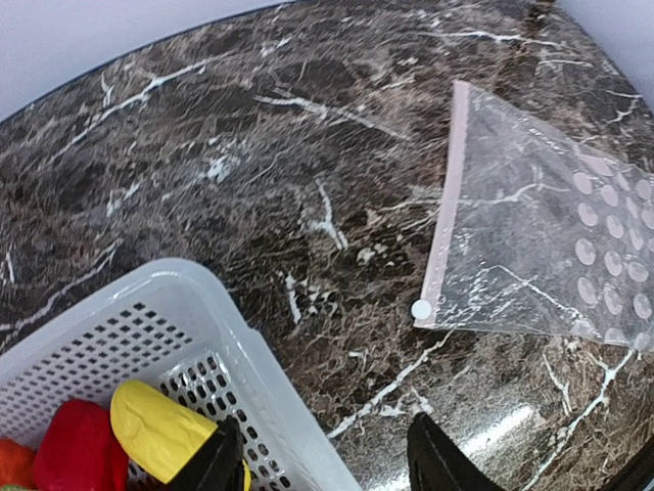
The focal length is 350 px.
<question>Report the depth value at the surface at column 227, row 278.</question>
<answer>Approximately 28.7 centimetres.</answer>
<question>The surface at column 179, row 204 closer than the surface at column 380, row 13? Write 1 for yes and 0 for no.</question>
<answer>1</answer>
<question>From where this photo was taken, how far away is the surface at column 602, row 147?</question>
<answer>Approximately 34.8 centimetres.</answer>
